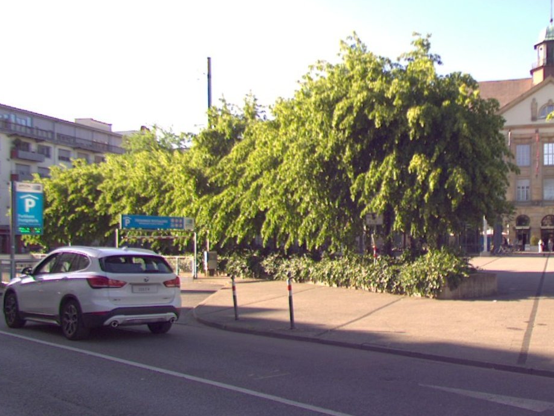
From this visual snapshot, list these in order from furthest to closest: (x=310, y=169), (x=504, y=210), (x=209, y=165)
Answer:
1. (x=209, y=165)
2. (x=310, y=169)
3. (x=504, y=210)

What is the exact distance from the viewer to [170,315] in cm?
1016

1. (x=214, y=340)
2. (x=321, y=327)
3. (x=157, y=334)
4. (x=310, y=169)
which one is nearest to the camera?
(x=157, y=334)

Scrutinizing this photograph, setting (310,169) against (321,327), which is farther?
(310,169)

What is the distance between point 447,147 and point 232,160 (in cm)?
1494

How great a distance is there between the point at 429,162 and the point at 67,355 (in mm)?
10603

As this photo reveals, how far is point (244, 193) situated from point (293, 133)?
4.58 metres

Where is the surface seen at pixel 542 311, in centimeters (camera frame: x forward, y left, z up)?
(1409, -659, -247)

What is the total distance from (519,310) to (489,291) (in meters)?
1.73

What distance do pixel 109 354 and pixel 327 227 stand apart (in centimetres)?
1118

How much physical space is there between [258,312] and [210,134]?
16314mm

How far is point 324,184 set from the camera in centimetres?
1949

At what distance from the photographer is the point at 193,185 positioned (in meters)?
30.0

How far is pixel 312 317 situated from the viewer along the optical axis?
14836 millimetres

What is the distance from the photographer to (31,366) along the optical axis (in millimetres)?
9122

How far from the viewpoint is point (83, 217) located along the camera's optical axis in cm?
4525

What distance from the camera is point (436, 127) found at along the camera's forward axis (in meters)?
16.8

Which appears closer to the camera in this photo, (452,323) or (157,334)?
(157,334)

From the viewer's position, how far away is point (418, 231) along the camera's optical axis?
54.9ft

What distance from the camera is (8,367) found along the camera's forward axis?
898 cm

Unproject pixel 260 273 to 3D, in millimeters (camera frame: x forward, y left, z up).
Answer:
(26652, 671, -2760)

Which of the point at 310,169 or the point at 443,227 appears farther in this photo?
the point at 310,169

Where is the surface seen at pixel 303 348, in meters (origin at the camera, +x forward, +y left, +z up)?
(10.60, -0.48, -2.42)
